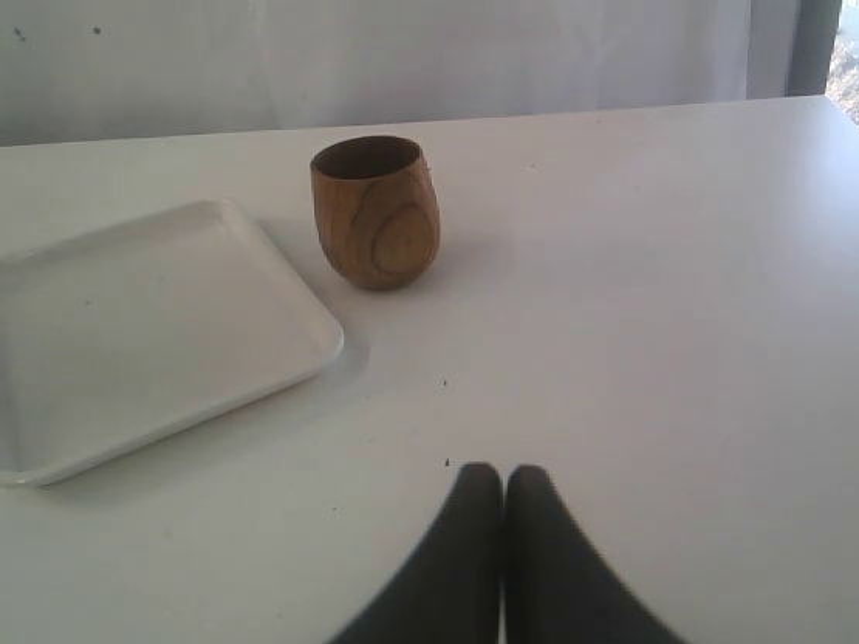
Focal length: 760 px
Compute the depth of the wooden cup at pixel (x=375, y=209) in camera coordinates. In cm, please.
46.7 cm from the camera.

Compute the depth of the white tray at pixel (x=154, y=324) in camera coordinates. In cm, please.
48.1 cm from the camera.

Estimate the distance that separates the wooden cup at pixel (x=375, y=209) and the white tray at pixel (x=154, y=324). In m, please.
Straight line: 0.157 m.

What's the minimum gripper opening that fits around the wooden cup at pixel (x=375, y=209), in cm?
That'd be about 7.8 cm.

